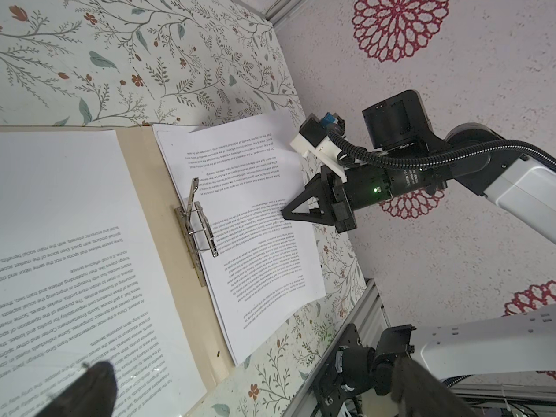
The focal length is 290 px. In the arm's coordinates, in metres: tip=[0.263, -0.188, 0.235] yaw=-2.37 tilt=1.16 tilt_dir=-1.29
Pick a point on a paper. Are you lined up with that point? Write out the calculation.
Paper: pixel (16, 288)
Where the gripper would land if lowered vertically: (42, 377)
Error right in the picture ≈ -0.035 m
Error up in the picture ≈ 0.060 m
Picture right, in the arm's axes = (cos(yaw), sin(yaw)) = (cos(-2.37), sin(-2.37)) = (-0.717, -0.697)
Picture up, in the arm's axes = (-sin(yaw), cos(yaw)) = (0.697, -0.717)
Move = error right * picture right + error up * picture up = -0.035 * (-0.717, -0.697) + 0.060 * (0.697, -0.717) = (0.067, -0.019) m
Goal = tip + move = (0.263, -0.188) + (0.067, -0.019) = (0.330, -0.207) m
Length of the move = sqrt(0.067^2 + (-0.019)^2) = 0.070 m
Lined up (within 0.02 m)? 0.070 >= 0.02, so no
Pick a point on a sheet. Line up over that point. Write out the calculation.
Sheet: pixel (265, 277)
Where the gripper would land if lowered vertically: (42, 377)
Error right in the picture ≈ 0.269 m
Error up in the picture ≈ 0.126 m
Picture right, in the arm's axes = (cos(yaw), sin(yaw)) = (cos(-2.37), sin(-2.37)) = (-0.717, -0.697)
Picture up, in the arm's axes = (-sin(yaw), cos(yaw)) = (0.697, -0.717)
Move = error right * picture right + error up * picture up = 0.269 * (-0.717, -0.697) + 0.126 * (0.697, -0.717) = (-0.105, -0.278) m
Goal = tip + move = (0.263, -0.188) + (-0.105, -0.278) = (0.158, -0.466) m
Length of the move = sqrt((-0.105)^2 + (-0.278)^2) = 0.297 m
Lined up before the move (within 0.02 m)? 0.297 >= 0.02, so no
